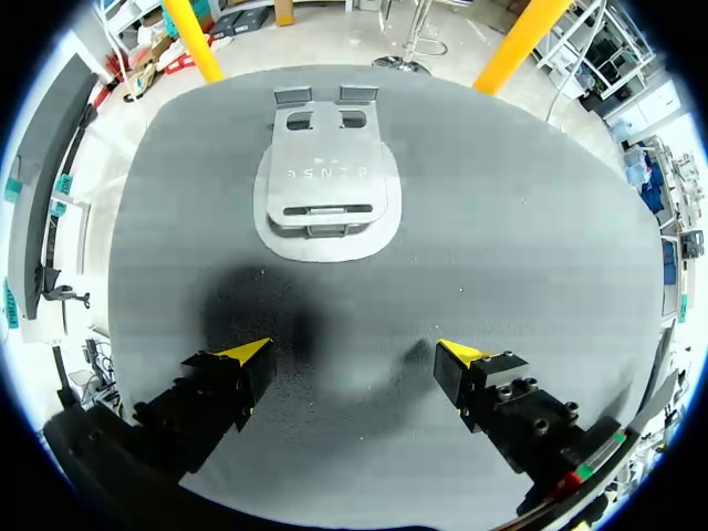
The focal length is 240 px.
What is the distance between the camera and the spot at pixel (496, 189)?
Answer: about 13.5 cm
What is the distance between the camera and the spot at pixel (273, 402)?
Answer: about 11.0 cm
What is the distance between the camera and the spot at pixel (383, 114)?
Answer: about 13.3 cm
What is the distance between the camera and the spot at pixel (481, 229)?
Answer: about 13.1 cm
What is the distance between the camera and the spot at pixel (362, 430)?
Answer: about 11.2 cm
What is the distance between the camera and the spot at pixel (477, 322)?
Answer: about 12.4 cm
